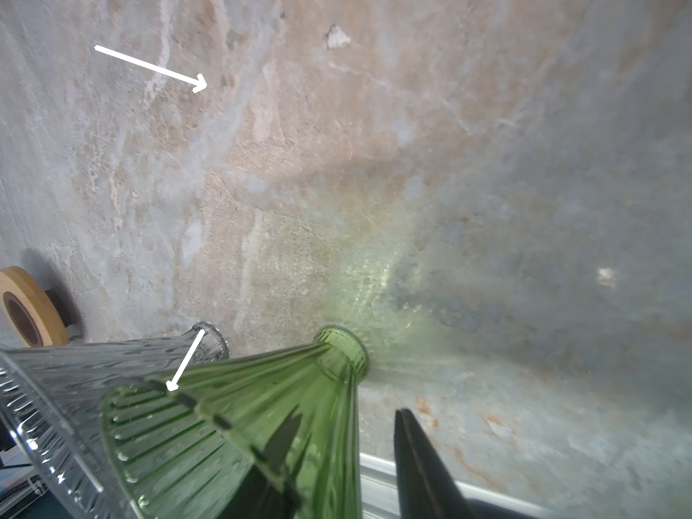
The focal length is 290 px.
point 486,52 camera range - 0.083 m
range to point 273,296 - 0.155 m
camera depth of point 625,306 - 0.088 m
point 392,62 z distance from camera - 0.094 m
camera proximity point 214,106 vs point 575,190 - point 575,190
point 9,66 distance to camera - 0.195 m
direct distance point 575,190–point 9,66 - 0.328 m
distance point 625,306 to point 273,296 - 0.141 m
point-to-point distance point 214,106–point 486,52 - 0.111 m
